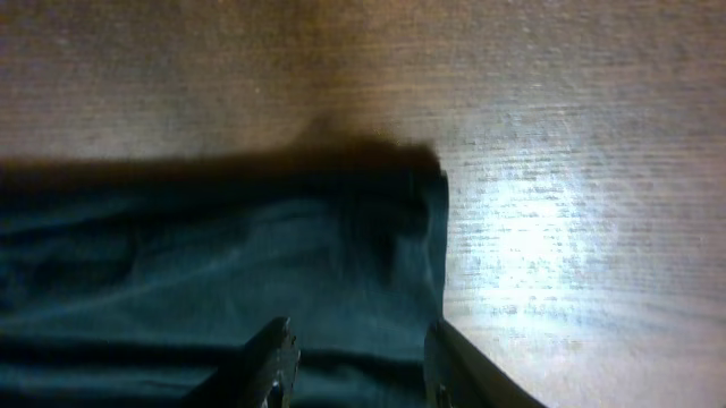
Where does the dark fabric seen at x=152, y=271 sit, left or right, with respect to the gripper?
Left
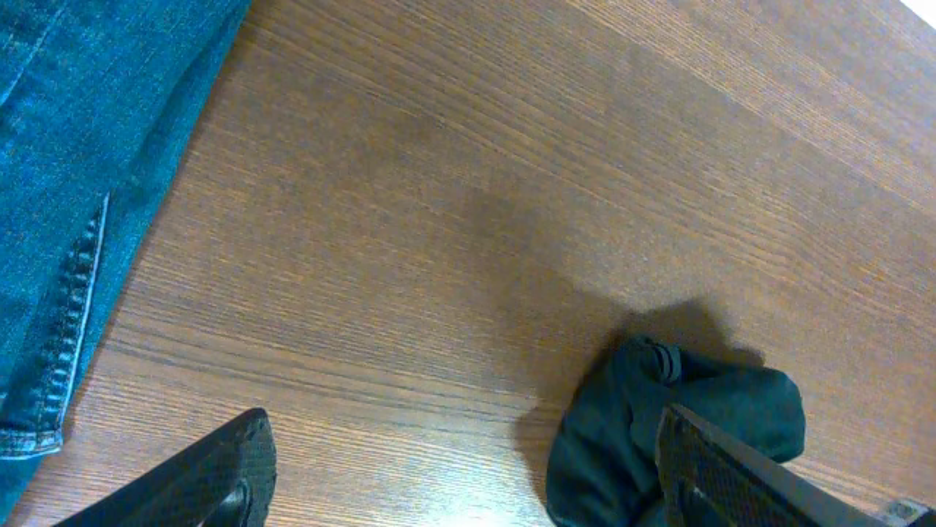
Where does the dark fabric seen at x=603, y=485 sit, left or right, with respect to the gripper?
Right
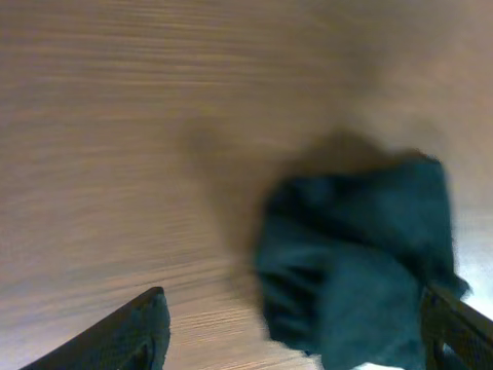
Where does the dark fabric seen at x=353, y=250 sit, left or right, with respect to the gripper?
Right
